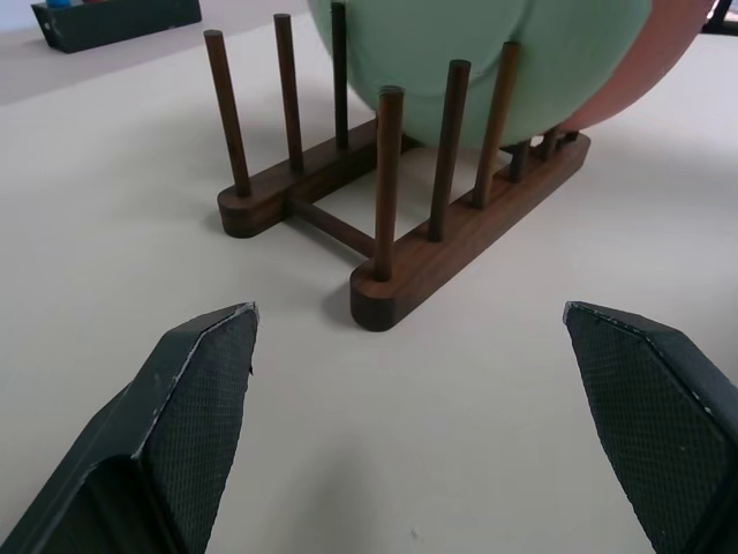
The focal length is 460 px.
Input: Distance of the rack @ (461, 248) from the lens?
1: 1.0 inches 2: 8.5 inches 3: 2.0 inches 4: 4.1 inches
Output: 2: 8.5 inches
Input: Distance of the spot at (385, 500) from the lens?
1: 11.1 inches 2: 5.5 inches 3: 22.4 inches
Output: 2: 5.5 inches
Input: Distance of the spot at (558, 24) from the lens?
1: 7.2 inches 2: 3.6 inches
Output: 1: 7.2 inches
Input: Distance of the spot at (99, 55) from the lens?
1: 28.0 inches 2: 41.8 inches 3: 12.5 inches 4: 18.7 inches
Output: 4: 18.7 inches
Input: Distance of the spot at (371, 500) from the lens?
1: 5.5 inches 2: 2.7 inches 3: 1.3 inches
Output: 1: 5.5 inches
